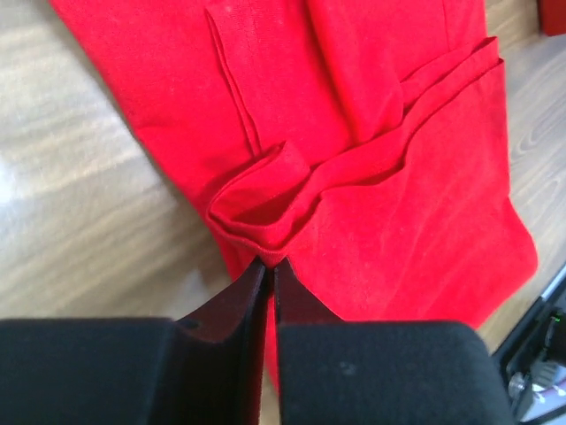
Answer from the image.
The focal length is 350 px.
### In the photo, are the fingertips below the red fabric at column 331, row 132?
Yes.

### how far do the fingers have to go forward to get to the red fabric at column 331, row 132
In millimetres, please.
That'd be 77 millimetres.

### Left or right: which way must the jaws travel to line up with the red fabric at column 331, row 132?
I'd say right.

